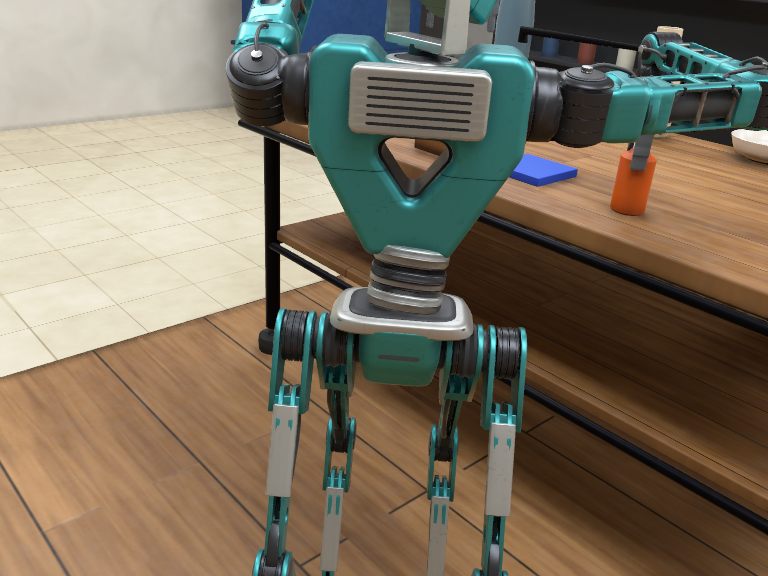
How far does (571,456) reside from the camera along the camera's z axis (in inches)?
83.30

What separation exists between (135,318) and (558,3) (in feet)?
14.62

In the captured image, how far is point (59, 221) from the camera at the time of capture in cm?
349.9

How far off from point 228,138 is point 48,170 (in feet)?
4.20

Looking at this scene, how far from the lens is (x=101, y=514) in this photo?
5.897ft

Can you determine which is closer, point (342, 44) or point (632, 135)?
point (342, 44)

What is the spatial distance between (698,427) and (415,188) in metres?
0.87

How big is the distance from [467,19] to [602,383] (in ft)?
3.22

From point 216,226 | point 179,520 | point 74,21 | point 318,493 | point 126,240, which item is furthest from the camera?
point 74,21

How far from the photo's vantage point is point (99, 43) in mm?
5112

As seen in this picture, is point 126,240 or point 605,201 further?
point 126,240

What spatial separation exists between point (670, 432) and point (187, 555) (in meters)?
1.12

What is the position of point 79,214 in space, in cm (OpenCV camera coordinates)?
(-151.0, -36.4, 359.8)

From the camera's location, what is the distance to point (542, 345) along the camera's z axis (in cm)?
178.1

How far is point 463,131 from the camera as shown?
95.1cm

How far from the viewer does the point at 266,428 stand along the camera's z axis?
2149 millimetres

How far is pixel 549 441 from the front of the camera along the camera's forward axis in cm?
217.4

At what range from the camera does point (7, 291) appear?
9.238 ft

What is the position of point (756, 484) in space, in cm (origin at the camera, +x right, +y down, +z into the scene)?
(69.5, 36.6, 135.3)

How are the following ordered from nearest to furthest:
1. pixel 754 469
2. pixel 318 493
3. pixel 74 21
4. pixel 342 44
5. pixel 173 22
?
pixel 342 44
pixel 754 469
pixel 318 493
pixel 74 21
pixel 173 22

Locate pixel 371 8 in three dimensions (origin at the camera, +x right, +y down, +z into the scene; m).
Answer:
(-0.092, -2.055, 5.335)

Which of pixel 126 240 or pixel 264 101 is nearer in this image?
pixel 264 101

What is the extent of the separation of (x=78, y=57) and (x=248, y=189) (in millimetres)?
1963
